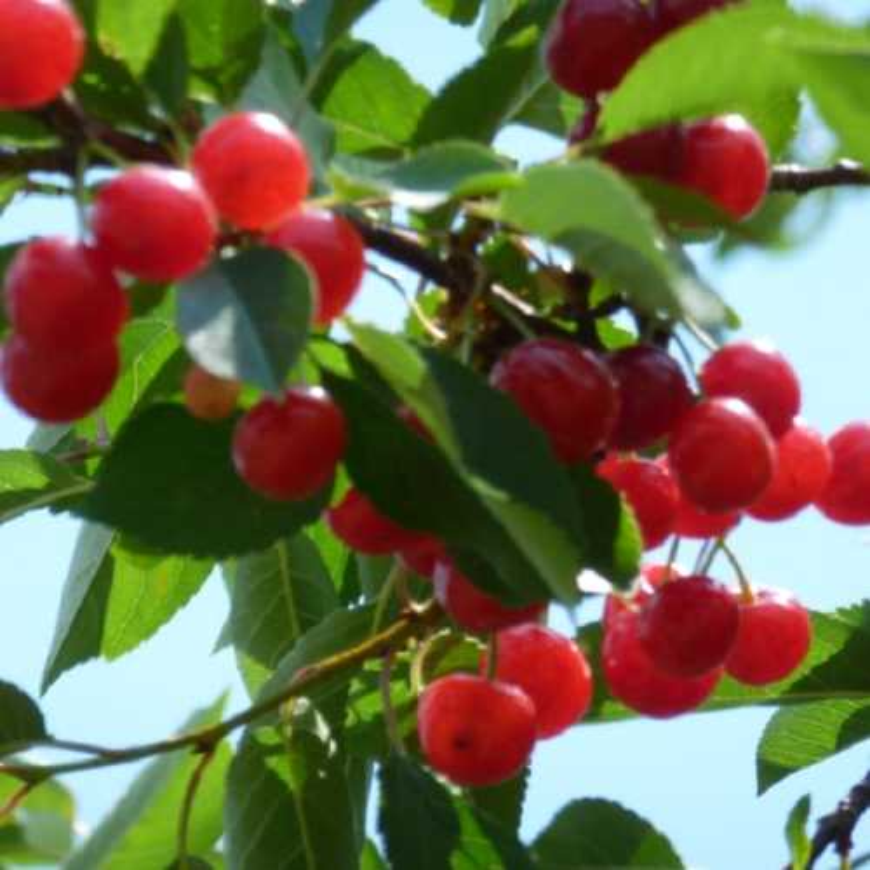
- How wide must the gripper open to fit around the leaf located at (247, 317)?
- Approx. 0.8 in.
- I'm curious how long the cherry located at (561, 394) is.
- Approx. 0.8 in.
